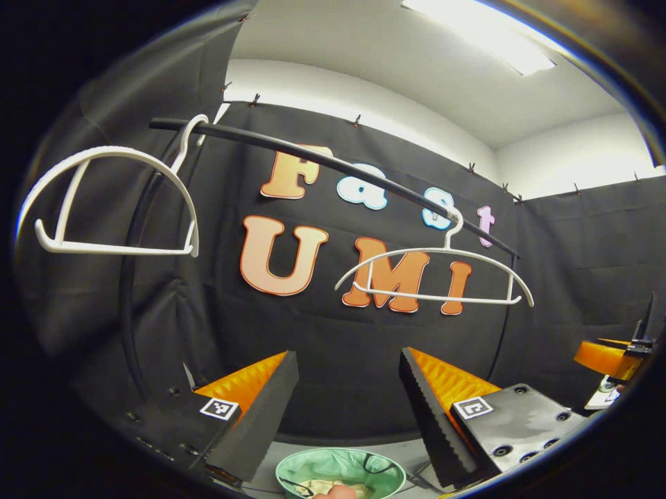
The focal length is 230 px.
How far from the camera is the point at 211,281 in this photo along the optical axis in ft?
2.498

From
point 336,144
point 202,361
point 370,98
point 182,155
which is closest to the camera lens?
point 182,155

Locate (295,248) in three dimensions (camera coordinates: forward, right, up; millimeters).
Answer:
(827, -140, 5)

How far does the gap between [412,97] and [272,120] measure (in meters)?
1.564

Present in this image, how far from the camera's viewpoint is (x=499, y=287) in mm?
999

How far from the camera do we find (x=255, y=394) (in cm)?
9.2

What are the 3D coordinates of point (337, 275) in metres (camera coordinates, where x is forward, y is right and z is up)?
(0.836, 0.017, -0.112)

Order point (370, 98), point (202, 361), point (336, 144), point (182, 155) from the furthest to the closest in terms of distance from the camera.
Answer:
point (370, 98), point (336, 144), point (202, 361), point (182, 155)

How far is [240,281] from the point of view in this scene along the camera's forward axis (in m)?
0.776

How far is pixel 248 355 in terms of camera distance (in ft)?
2.510

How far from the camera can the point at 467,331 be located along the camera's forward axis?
0.914 metres

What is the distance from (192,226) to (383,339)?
83.4 centimetres

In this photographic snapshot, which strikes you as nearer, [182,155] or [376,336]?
[182,155]

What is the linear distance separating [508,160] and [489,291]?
1923 millimetres

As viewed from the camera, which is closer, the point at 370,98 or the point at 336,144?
the point at 336,144

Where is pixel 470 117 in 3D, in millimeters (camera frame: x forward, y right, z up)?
(1588, 1405, 1600)

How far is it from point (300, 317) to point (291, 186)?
58.6 centimetres

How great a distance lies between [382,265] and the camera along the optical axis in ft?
2.818

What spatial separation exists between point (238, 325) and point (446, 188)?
1223mm

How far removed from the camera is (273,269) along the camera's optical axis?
806mm

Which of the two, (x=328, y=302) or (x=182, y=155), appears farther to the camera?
(x=328, y=302)

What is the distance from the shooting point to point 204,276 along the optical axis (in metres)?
0.752

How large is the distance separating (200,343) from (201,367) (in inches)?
5.79
